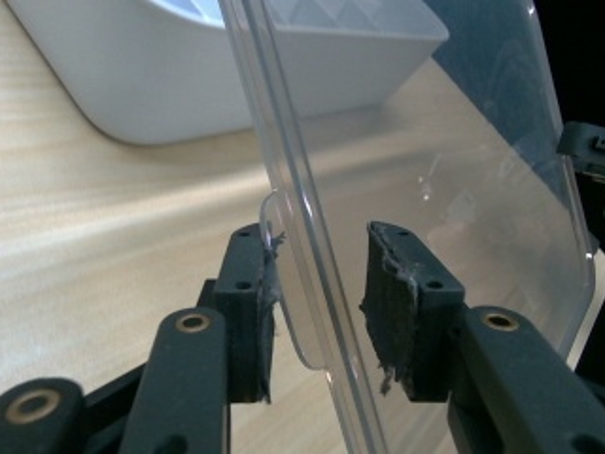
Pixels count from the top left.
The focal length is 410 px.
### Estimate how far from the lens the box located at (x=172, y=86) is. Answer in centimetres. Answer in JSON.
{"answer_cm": 18.2}

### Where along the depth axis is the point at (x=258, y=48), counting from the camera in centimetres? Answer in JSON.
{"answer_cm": 9.0}

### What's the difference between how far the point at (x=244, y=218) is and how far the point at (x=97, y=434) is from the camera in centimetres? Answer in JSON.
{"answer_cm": 16.4}

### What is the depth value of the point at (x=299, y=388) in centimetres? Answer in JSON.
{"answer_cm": 18.4}

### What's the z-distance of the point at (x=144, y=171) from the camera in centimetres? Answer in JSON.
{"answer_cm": 20.4}

